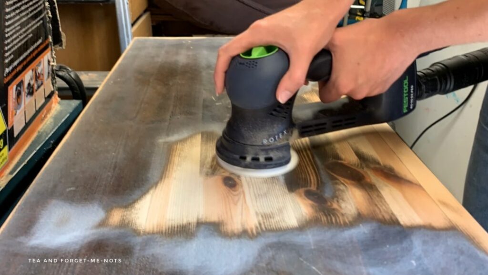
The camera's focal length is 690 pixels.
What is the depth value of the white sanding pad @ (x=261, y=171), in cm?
~73.2 centimetres
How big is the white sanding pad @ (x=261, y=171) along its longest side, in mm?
~80 millimetres
